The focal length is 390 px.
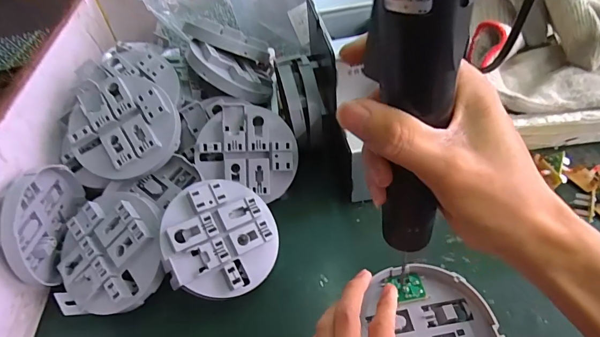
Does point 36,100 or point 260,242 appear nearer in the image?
point 260,242

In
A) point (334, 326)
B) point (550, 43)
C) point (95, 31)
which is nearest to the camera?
point (334, 326)

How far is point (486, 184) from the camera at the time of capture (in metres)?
0.18

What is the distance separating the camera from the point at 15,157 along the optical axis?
34.5 centimetres

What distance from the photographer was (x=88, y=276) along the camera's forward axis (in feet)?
1.10

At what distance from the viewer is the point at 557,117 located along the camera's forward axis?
0.36 meters

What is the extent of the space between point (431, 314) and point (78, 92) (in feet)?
1.26

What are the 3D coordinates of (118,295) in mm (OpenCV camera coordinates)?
(-149, 104, 317)

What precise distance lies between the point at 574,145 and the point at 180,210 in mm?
425

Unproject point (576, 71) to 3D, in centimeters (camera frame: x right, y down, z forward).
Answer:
(28.2, -9.8, 39.4)

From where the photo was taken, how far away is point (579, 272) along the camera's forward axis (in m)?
0.19

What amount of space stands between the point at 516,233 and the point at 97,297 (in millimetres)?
318

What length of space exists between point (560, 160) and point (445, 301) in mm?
197

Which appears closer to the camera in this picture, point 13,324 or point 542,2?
point 13,324

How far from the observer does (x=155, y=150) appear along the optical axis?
37.5 cm

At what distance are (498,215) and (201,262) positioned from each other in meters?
0.23

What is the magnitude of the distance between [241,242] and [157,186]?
11.3 centimetres

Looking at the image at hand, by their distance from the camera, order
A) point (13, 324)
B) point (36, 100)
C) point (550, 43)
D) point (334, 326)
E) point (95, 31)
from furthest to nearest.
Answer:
point (95, 31)
point (550, 43)
point (36, 100)
point (13, 324)
point (334, 326)

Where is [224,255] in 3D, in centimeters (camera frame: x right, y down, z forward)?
(-6.4, 7.4, 32.7)

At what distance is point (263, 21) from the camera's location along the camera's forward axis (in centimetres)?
53.5

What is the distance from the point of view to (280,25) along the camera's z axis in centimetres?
54.5

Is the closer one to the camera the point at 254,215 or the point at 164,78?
the point at 254,215

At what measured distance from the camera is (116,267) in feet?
1.07
